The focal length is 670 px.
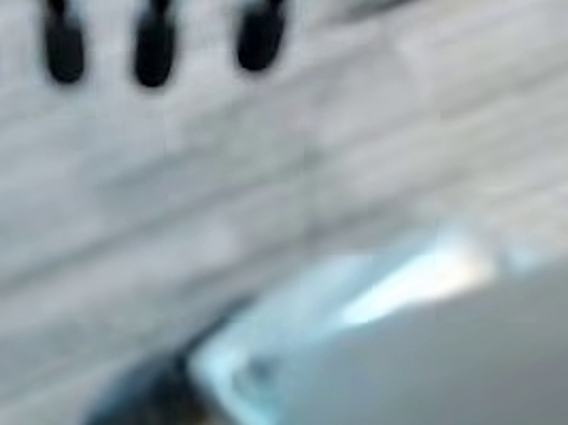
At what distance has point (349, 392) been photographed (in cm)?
22.8

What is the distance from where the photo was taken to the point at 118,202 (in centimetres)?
56.9

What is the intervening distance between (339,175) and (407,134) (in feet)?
0.235

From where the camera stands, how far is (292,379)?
280 mm

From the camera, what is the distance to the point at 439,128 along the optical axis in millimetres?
639

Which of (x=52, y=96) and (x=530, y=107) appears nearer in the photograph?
(x=52, y=96)

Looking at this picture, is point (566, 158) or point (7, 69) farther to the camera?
point (566, 158)

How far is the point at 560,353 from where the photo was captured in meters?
0.155

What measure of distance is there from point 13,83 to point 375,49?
1.082 feet

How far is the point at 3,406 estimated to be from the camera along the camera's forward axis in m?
0.528

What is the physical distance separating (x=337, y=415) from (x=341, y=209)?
1.261 ft

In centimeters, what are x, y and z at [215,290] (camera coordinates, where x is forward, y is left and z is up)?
(57.6, 5.8, -6.6)

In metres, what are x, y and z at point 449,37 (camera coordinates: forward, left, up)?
(0.655, -0.146, 0.160)

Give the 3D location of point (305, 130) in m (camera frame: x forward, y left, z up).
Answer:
(0.614, -0.018, 0.073)

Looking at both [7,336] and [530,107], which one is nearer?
[7,336]

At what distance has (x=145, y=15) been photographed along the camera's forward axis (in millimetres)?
223

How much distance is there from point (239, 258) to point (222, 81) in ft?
0.525

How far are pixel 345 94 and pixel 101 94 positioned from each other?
8.65 inches

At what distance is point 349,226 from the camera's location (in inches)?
23.94

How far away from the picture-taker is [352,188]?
61.4 centimetres

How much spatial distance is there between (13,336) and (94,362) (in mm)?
72
